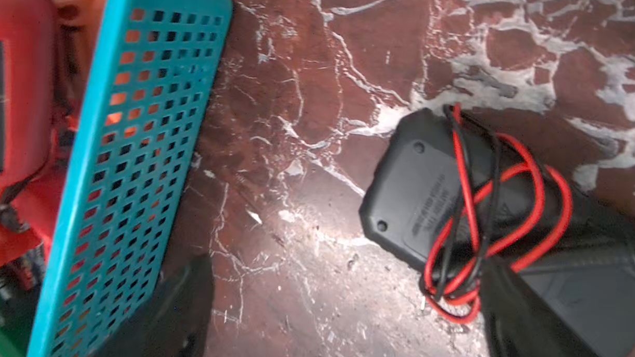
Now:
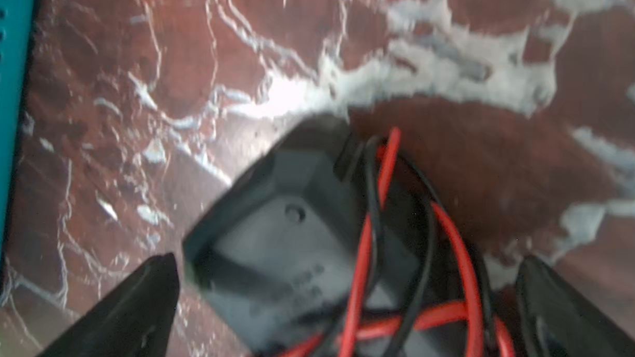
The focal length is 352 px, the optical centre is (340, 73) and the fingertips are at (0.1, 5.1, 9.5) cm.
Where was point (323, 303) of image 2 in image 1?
[452, 199]
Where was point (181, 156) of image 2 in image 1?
[314, 168]
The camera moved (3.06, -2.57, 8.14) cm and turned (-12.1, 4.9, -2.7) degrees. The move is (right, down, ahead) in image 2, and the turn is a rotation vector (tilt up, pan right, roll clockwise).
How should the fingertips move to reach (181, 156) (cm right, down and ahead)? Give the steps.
Same point in image 1: (314, 168)
Lens distortion: small
Without the rotation = (314, 168) rotated by (12.1, -4.9, 2.7) degrees = (282, 90)
Parallax in x = 282 - 181 = 101 px
Pixels from centre = 282 - 340 = -58 px
Depth = (focal length × move right - pixels from centre × move ahead) / parallax = (352 × 3.06 - (-58) × 8.14) / 101 = (1077.12 - (-472.12)) / 101 = 1549.24 / 101 = 15.3 cm
Right of the camera ≈ -6.9 cm
Down from the camera ≈ 3.4 cm
Offset = (right, down, depth) - fingertips = (-6.9, 3.4, 15.3) - (0.1, 5.1, 9.5) = (-7.0, -1.7, 5.8) cm
If I closed now, would that point be between the fingertips? no
